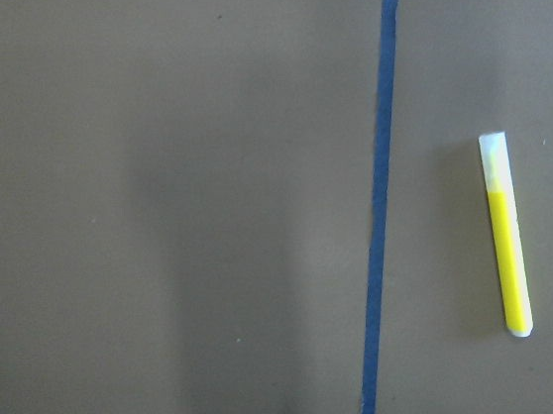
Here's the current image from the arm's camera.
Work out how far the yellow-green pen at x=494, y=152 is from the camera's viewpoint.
about 291 mm
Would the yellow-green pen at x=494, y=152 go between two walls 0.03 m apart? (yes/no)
yes
